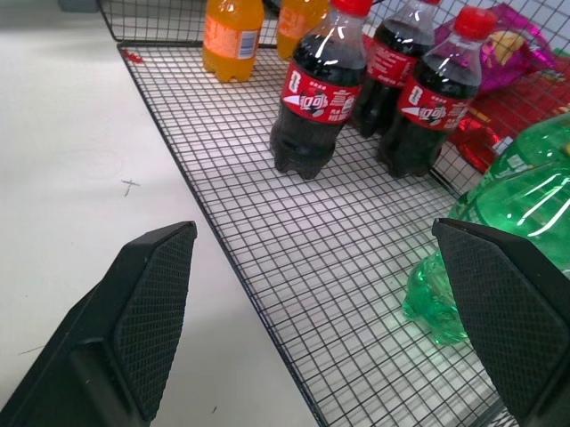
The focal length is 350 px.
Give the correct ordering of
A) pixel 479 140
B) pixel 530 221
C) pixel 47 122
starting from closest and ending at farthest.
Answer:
1. pixel 530 221
2. pixel 47 122
3. pixel 479 140

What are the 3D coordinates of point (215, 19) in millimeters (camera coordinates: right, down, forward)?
(-67, -202, 363)

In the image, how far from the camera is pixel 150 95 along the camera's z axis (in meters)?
0.361

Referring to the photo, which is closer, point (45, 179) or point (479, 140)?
point (45, 179)

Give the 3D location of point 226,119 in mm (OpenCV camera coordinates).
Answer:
(-57, -97, 367)

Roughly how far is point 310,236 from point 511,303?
0.719ft

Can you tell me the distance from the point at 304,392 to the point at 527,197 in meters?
0.157

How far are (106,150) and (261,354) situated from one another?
20.9 cm

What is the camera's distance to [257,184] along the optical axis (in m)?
0.313

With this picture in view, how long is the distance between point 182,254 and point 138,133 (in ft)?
0.861

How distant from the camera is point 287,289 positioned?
0.811ft

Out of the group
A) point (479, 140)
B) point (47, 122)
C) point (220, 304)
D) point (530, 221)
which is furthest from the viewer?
point (479, 140)

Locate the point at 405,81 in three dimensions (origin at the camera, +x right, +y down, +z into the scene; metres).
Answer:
(0.127, -0.133, 0.354)

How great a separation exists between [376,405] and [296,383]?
5.1 centimetres

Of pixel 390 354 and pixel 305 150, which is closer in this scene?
pixel 390 354

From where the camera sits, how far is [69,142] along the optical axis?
11.34 inches

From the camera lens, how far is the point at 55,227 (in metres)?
0.233

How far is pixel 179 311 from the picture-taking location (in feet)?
0.283

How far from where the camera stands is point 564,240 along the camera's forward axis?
0.538ft

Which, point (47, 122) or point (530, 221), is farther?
point (47, 122)

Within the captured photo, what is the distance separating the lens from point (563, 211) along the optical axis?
0.162m

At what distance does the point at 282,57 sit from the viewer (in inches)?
19.16

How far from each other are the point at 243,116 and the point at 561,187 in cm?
29.3
